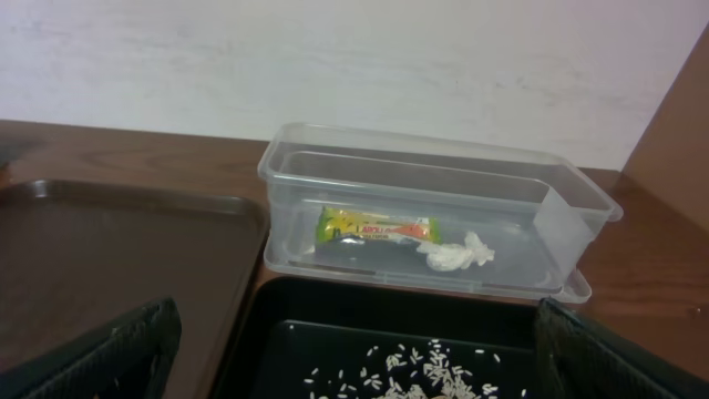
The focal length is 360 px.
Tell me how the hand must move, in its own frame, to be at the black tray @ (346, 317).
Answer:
left 0.5cm, down 14.0cm and forward 15.4cm
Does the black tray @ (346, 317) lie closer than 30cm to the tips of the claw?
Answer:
yes
